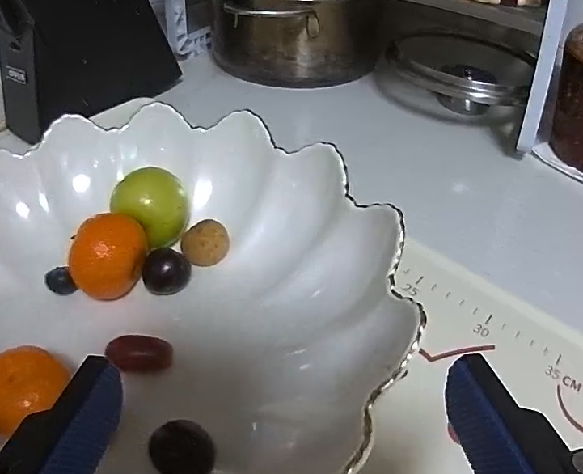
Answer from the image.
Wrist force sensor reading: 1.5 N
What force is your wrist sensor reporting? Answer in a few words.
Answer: 1.5 N
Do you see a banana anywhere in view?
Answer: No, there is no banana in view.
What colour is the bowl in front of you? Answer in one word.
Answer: White
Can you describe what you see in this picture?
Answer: A scalloped bowl with a gold-coloured rim holds several round and oval fruits on a counter, with a metal pot and a lid in the background and dark gripper fingers at the bottom edge.
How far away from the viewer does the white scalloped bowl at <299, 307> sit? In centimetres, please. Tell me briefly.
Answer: Looks like 26.0 cm.
